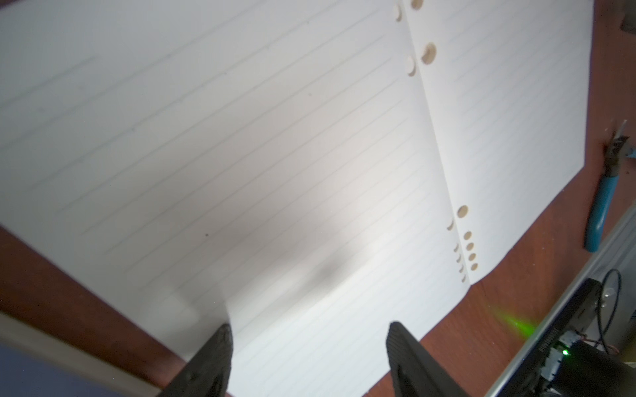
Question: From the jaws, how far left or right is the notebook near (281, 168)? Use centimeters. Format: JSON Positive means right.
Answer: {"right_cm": -1.3}

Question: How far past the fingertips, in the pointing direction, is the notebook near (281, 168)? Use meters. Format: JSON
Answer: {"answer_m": 0.021}

